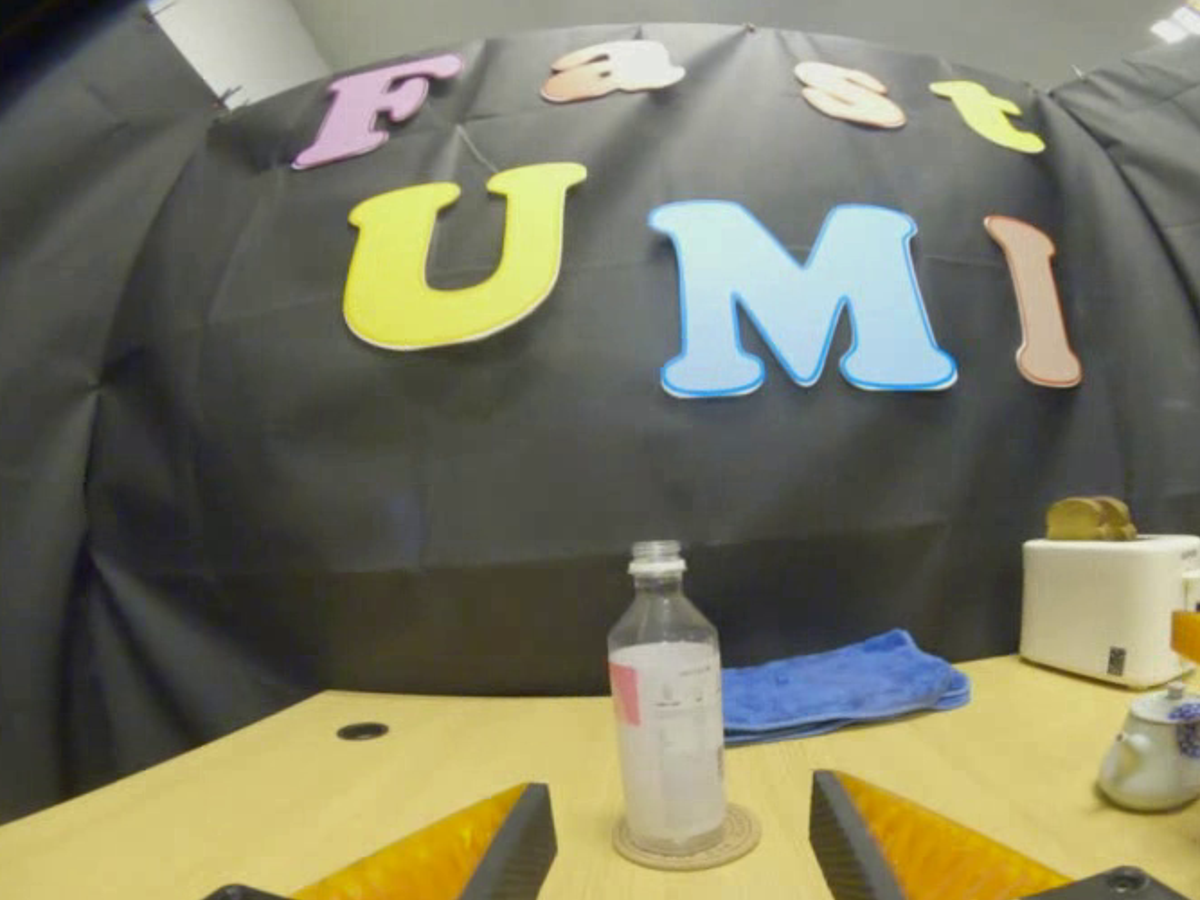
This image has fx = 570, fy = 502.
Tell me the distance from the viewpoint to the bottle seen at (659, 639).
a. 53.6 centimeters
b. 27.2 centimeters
b

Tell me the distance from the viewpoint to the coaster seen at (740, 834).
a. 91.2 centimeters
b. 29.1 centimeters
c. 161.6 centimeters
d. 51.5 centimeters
b

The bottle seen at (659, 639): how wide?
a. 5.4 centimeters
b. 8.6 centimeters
a

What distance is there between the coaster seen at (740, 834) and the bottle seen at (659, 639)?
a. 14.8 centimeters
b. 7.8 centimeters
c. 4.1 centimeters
a

